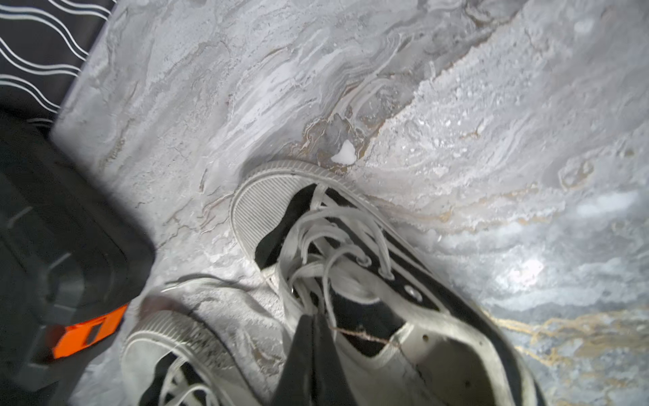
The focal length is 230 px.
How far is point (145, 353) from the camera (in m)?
0.20
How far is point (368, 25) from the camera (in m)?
0.20
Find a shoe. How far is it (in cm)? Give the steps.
Position in the image: (179, 368)
Edges: (120, 358), (232, 358)
Size in pixels = 232 - 120 = 112 px
True size ≈ 10.1 cm
Depth = focal length · true size / size in pixels = 230 · 10.1 / 112 = 20.7 cm
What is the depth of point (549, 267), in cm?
16.4
